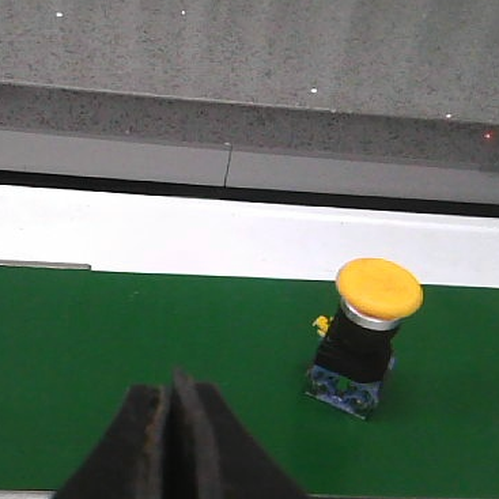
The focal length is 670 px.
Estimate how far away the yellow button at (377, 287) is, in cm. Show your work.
Physical span ≈ 4.0 cm
Endpoints: (337, 274), (422, 303)
Apparent span = √((422 - 337)² + (303 - 274)²) = 90 px
Depth = focal length · physical span / apparent span = 670 · 4.0 / 90 = 29.8 cm
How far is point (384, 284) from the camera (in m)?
0.311
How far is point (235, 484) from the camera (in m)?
0.078
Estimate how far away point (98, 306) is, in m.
0.384
